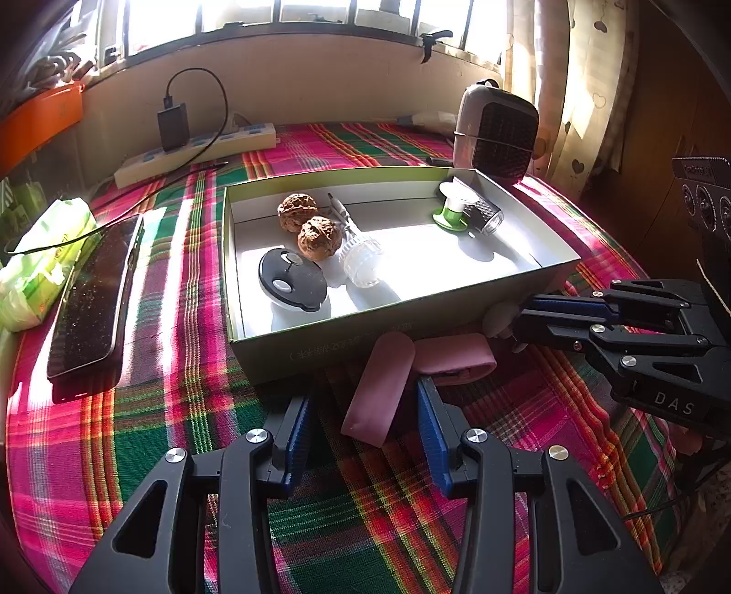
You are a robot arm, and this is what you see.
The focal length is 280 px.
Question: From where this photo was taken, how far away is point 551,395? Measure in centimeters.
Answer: Approximately 13.5 centimeters.

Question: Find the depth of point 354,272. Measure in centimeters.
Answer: It's roughly 15.6 centimeters from the lens.

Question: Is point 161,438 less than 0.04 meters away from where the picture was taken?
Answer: no

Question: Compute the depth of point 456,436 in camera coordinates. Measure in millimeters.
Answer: Roughly 78 millimeters from the viewpoint.

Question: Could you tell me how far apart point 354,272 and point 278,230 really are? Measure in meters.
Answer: Somewhere around 0.081 meters.

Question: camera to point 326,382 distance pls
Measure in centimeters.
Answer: Roughly 13.0 centimeters.

